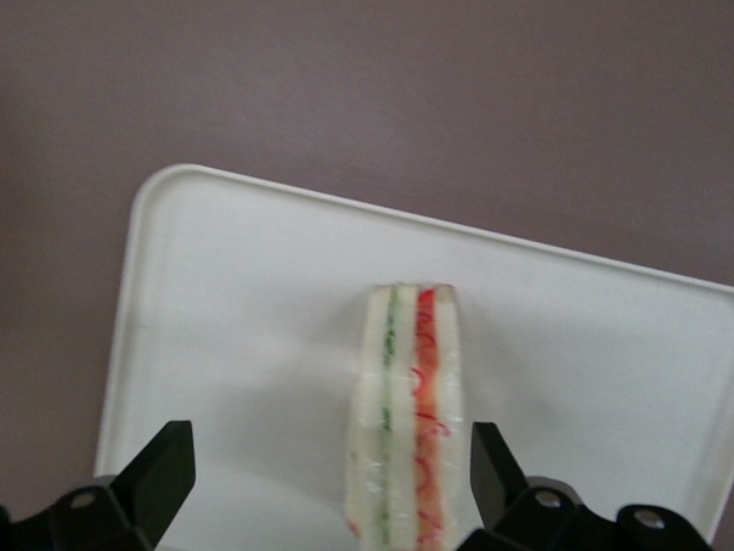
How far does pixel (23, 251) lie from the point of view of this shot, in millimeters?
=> ~289 mm
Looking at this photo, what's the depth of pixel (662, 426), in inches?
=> ~11.1 in
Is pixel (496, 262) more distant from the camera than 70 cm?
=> no
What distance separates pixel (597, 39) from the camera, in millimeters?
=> ~256 mm
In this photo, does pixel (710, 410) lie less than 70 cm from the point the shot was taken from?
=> yes
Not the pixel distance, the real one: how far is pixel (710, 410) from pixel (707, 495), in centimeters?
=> ~5.4 cm
